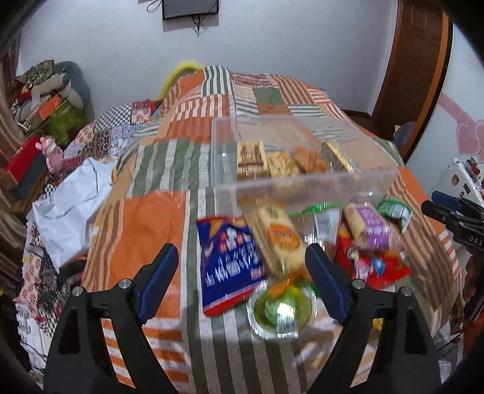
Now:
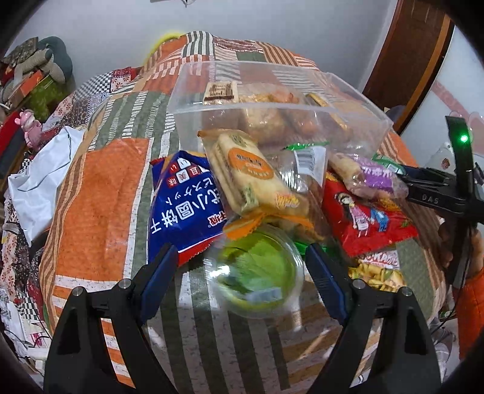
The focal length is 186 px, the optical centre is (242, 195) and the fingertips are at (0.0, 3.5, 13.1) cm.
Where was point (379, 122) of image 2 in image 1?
[389, 172]
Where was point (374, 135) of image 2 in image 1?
[383, 182]
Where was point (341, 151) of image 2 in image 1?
[353, 201]
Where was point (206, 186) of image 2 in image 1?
[249, 250]
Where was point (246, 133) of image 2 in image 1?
[276, 200]
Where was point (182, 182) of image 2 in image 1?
[230, 247]
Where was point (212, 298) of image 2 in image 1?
[252, 328]
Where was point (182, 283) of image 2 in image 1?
[229, 318]
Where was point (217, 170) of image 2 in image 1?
[257, 238]
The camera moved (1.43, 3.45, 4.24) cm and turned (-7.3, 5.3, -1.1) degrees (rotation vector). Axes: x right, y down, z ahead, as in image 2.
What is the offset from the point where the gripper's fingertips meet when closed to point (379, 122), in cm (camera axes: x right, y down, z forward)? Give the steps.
Same point in image 1: (389, 172)
Lens distortion: too large to triangulate
Depth by eye: about 16.2 cm
Right of the camera: about 16.1 cm
Down from the camera: about -8.6 cm
From the fingertips = (right, down, depth) - fingertips = (16.1, -8.6, 16.2) - (0.0, 3.5, 13.1) = (16.1, -12.1, 3.1) cm
Would closing now pinch that exact spot? no
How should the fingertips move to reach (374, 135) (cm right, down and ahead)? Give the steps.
Same point in image 1: (383, 182)
Lens distortion: too large to triangulate
Depth by eye: about 18.1 cm
Right of the camera: about 16.6 cm
Down from the camera: about -7.6 cm
From the fingertips = (right, down, depth) - fingertips = (16.6, -7.6, 18.1) - (0.0, 3.5, 13.1) = (16.6, -11.1, 5.0) cm
Would closing now pinch that exact spot? no
